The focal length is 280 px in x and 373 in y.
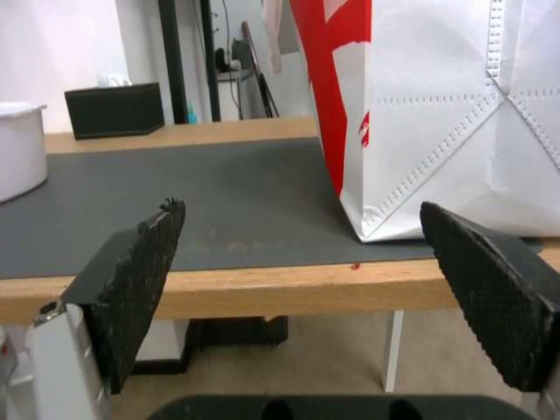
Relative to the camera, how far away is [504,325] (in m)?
0.081

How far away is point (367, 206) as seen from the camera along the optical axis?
264 millimetres

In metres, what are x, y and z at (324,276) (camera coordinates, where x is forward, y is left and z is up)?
(0.250, -0.037, -0.045)

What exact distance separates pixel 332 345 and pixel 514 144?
109.4cm

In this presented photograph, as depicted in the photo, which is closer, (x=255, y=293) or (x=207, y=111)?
(x=255, y=293)

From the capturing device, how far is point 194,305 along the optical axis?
25.5 centimetres

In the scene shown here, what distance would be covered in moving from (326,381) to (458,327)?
0.629m

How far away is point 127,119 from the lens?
748mm

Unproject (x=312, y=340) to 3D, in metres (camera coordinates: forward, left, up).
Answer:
(1.242, -0.134, -0.435)

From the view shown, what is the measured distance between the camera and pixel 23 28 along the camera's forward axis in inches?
31.86

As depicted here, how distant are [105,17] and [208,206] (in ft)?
2.369

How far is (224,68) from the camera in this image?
6.960 feet

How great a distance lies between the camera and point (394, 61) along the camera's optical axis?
234 mm

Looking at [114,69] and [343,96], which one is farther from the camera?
[114,69]

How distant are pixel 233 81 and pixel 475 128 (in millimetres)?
1872

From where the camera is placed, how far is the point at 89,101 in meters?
0.735
